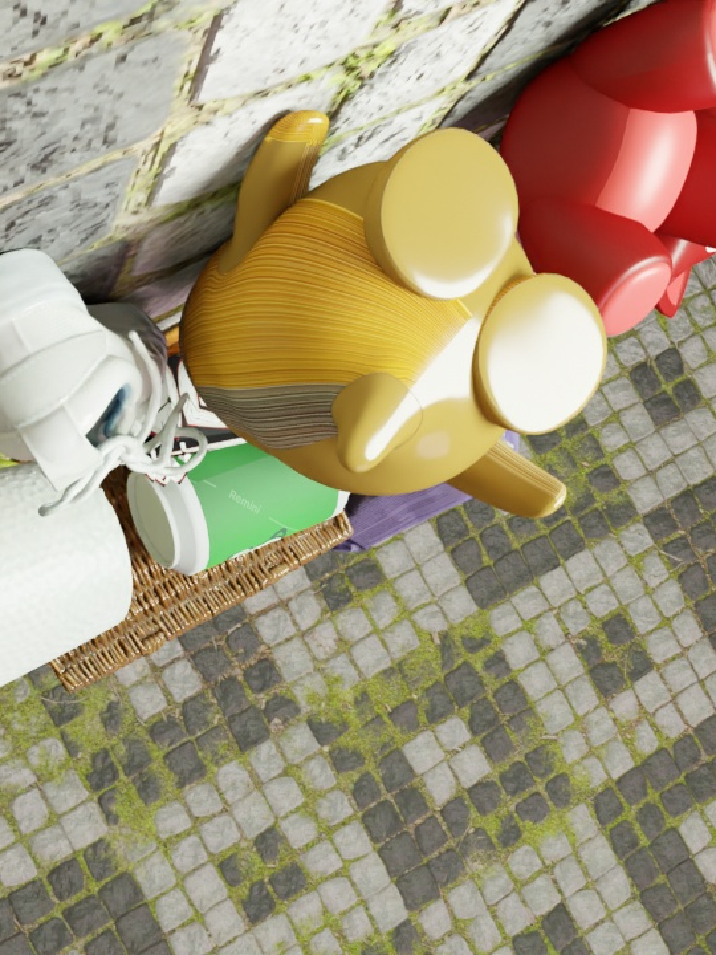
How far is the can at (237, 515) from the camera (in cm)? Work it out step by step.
Opposite edges: (156, 563), (346, 493)
Actual size ≈ 13.8 cm
Apparent size = √((346 - 156)² + (563 - 493)²) = 202 px
Focal length ≈ 1220 px
Depth = focal length × actual size / apparent size = 1220 × 13.8 / 202 = 83.3 cm
